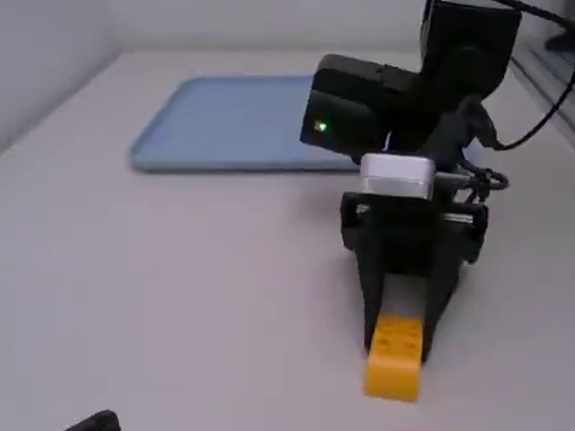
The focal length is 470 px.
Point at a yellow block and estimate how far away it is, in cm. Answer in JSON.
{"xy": [392, 376], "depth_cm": 28.4}
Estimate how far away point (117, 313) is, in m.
0.34
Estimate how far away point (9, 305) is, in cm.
34.7
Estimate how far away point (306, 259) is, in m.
0.39
